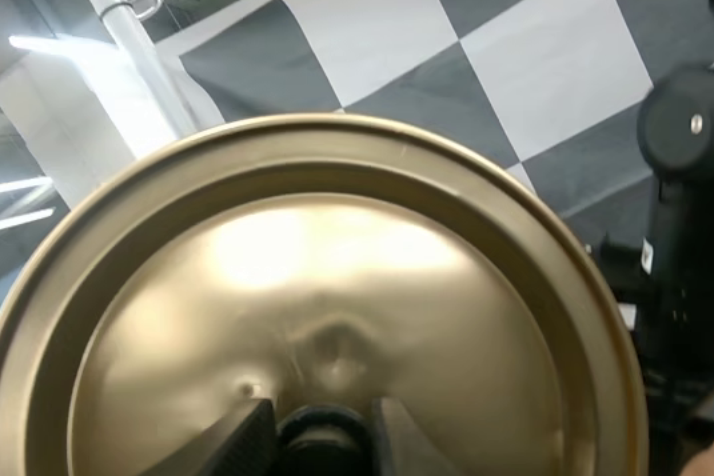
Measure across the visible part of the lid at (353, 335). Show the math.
Actual span ≈ 16.7 cm
Edges: (2, 315), (633, 351)
Apparent span = sqrt((633 - 2)^2 + (351 - 315)^2) = 632 px
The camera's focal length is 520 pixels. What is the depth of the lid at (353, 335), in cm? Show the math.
Distance from the camera = focal length * actual span / apparent span = 520 * 16.7 / 632 = 13.7 cm
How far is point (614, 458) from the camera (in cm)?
14.1
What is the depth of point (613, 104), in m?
0.567
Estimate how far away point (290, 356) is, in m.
0.140
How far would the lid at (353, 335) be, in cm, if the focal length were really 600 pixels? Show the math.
Distance from the camera = focal length * actual span / apparent span = 600 * 16.7 / 632 = 15.9 cm
